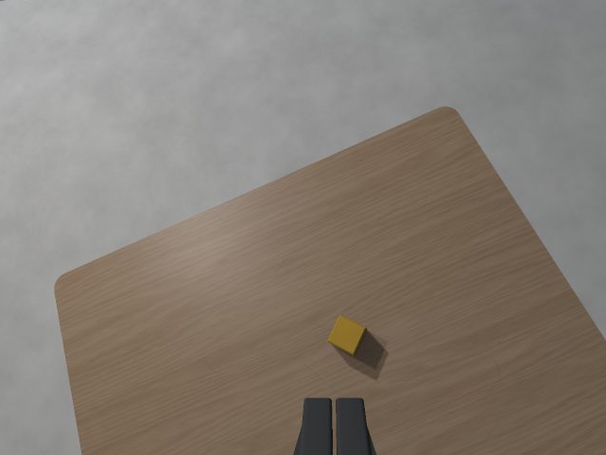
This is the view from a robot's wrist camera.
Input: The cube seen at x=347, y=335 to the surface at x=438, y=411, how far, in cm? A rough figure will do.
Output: Around 10 cm.
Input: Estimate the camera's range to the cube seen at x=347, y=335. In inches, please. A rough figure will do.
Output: Around 15 in.
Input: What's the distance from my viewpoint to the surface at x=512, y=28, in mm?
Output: Estimated at 477 mm.
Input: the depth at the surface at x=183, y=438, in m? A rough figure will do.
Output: I'd say 0.40 m.
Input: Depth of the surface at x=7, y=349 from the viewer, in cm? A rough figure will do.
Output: Depth: 46 cm.
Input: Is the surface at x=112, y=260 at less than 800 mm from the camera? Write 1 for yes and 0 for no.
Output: 1
